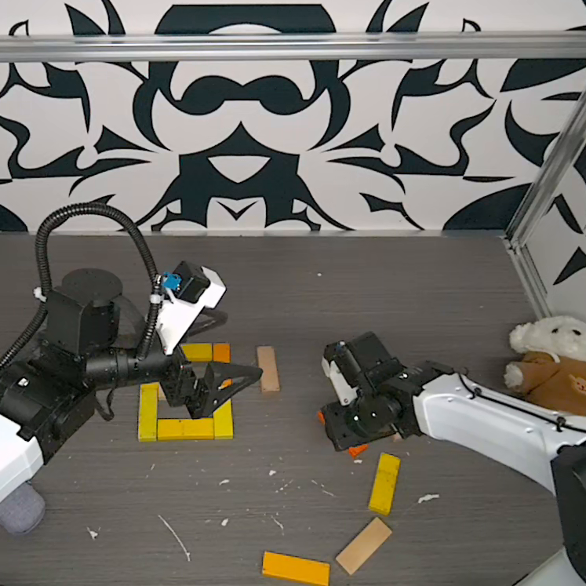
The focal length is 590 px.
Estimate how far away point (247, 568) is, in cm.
83.0
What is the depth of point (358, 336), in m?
0.751
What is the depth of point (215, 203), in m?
1.225
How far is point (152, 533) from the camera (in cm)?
86.0
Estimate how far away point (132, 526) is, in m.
0.862
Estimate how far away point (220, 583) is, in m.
0.818
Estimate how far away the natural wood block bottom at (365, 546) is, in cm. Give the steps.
Real size ≈ 8.9 cm
Edge pixels: (343, 568), (387, 524)
Size in the image = √((387 − 343)² + (568 − 524)²) = 62 px
Depth = focal length × real size / size in the image = 590 × 8.9 / 62 = 84.7 cm
